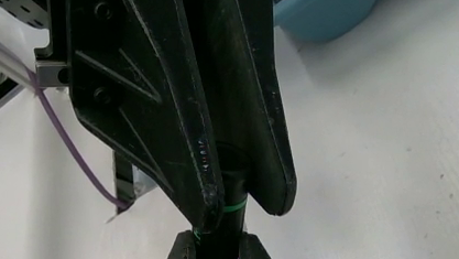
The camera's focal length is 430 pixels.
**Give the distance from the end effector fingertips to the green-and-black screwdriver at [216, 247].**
1.1 cm

